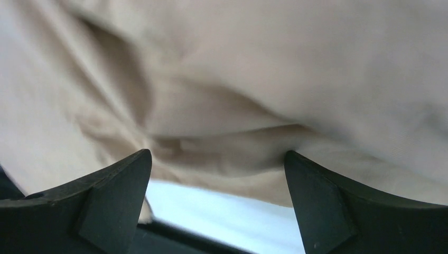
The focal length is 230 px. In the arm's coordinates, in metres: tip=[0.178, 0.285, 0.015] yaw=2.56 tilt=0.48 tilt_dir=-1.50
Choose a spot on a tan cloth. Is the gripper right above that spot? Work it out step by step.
Tan cloth: at (221, 83)
Where the gripper would land: (218, 152)
Error right in the image ≈ 0.001 m
Error up in the image ≈ 0.047 m
Image right, in the arm's axes = (cos(yaw), sin(yaw)) = (cos(2.56), sin(2.56)) = (-0.836, 0.549)
Image up, in the arm's axes = (-sin(yaw), cos(yaw)) = (-0.549, -0.836)
Move = error right · image right + error up · image up = 0.001 · (-0.836, 0.549) + 0.047 · (-0.549, -0.836) = (-0.027, -0.039) m
New position = tip + move = (0.178, 0.285) + (-0.027, -0.039) = (0.151, 0.246) m
Length of the move = √((-0.027)² + (-0.039)²) = 0.047 m
Lined up (within 0.02 m)? 0.047 ≥ 0.02, so no
